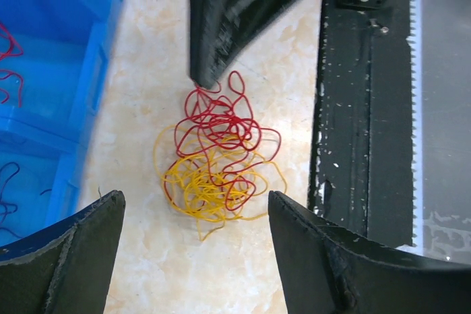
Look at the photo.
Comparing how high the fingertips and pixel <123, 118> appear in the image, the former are lower.
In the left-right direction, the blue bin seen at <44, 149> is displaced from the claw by 5.9 in left.
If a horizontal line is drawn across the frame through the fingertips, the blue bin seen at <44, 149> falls above it.
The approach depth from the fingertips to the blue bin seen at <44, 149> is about 4.5 in.
